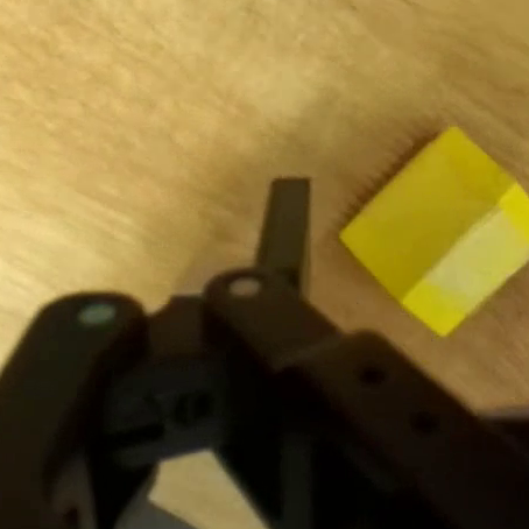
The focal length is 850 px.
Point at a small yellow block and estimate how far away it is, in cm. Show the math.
Location: (452, 228)
Opposite edges: (386, 289), (507, 175)
Size in the image = sqrt((507 - 386)^2 + (289 - 175)^2) = 166 px
Real size ≈ 4.1 cm
Depth = focal length * real size / size in the image = 850 * 4.1 / 166 = 21.0 cm
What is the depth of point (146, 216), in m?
0.23
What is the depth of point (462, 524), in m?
0.07
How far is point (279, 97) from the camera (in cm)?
23.3
